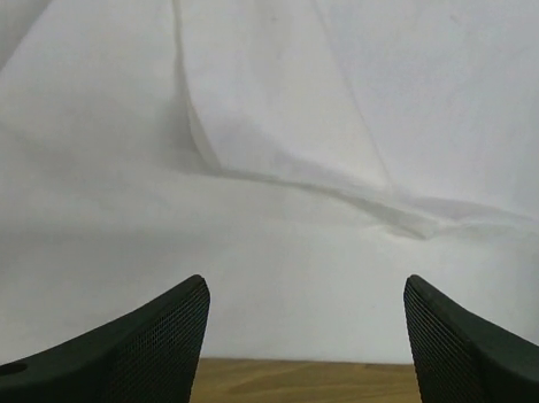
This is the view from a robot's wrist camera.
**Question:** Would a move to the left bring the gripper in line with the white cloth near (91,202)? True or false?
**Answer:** True

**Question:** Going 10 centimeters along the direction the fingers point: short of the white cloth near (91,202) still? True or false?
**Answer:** False

